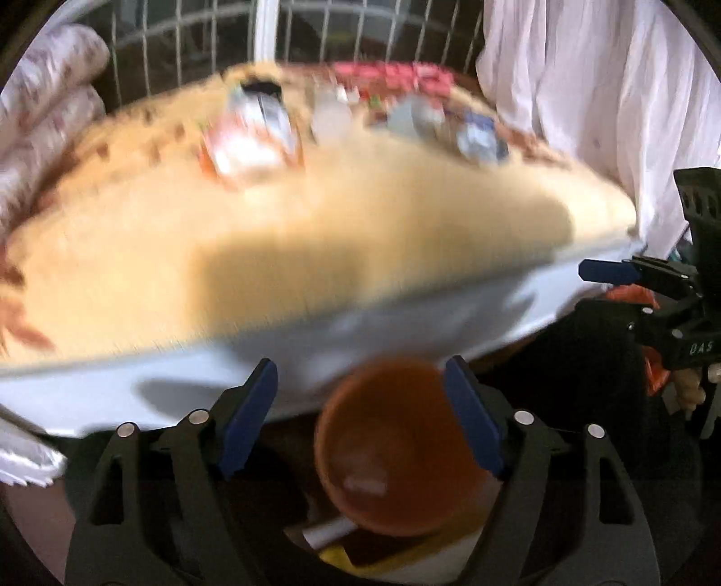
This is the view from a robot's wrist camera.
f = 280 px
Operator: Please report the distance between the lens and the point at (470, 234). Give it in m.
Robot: Around 0.184 metres
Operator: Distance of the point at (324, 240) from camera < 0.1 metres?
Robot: No
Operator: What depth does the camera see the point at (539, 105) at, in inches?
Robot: Around 19.3 inches
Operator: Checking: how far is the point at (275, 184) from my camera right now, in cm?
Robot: Around 17.3 centimetres
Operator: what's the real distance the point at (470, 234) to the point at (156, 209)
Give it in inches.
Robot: Around 9.0 inches
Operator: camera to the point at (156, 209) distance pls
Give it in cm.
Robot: Around 15.3 centimetres
